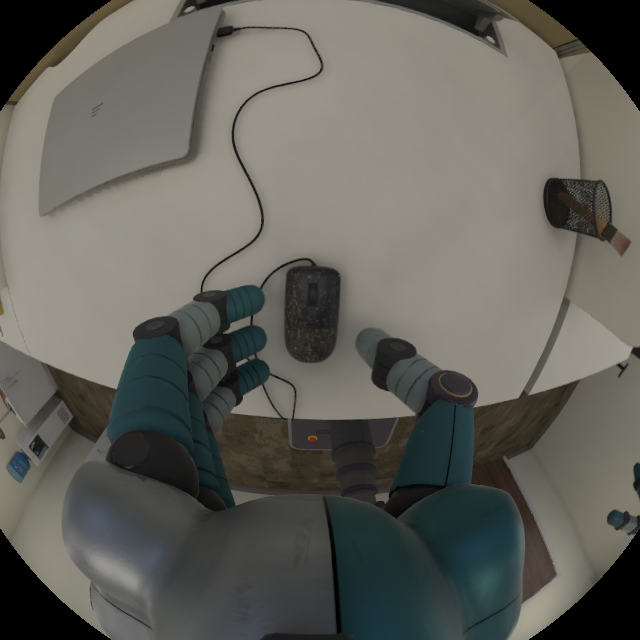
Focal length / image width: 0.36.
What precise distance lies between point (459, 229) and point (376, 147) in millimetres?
128

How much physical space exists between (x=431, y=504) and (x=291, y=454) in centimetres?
183.0

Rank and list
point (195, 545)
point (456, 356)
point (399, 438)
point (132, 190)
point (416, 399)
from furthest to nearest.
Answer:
point (399, 438) → point (456, 356) → point (132, 190) → point (416, 399) → point (195, 545)

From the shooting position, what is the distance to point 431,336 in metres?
0.273

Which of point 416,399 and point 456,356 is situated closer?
point 416,399

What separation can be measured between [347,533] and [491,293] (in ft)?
1.067

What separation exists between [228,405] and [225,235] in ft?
0.545

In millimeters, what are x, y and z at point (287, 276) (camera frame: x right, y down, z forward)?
(-32, -42, 220)

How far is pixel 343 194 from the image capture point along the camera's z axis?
20.2 centimetres

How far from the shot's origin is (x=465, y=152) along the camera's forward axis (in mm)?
174

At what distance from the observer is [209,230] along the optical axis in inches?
8.33

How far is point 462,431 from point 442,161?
0.252 meters

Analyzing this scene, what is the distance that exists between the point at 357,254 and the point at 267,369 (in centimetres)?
14.5

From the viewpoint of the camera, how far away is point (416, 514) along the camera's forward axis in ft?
0.144

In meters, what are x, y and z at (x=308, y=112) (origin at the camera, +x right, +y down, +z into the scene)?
(-0.011, -0.205, 0.162)

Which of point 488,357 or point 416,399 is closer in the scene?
point 416,399

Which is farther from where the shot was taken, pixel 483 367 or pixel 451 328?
pixel 483 367

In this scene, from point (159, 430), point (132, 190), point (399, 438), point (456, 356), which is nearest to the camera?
point (159, 430)

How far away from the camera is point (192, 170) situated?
0.181m

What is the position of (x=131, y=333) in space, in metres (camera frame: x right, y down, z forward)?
(-0.280, 0.020, 0.261)

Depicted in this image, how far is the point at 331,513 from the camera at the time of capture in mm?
33

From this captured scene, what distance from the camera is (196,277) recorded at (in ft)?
0.764

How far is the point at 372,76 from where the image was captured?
140 millimetres
